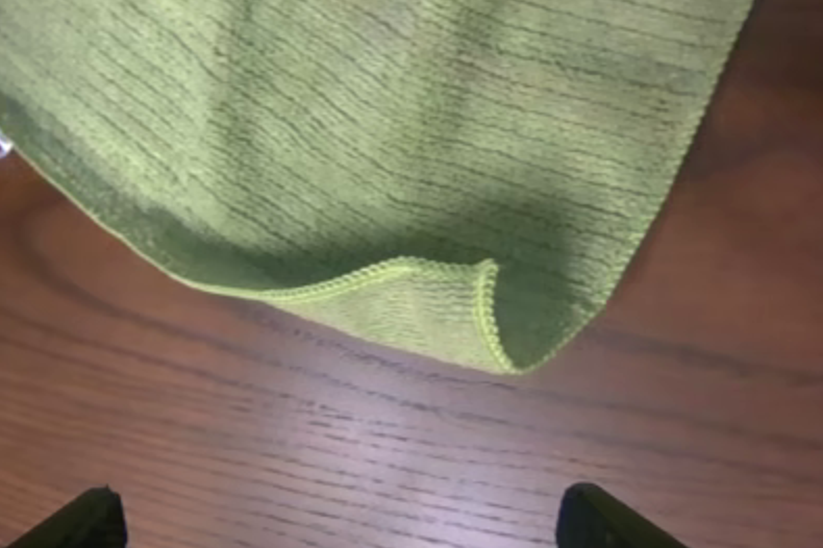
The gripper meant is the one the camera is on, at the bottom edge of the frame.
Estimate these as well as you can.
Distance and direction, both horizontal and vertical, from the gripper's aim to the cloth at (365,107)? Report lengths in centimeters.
right by 1.0 centimetres / up by 3.2 centimetres
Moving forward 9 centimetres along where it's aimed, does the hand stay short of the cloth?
yep
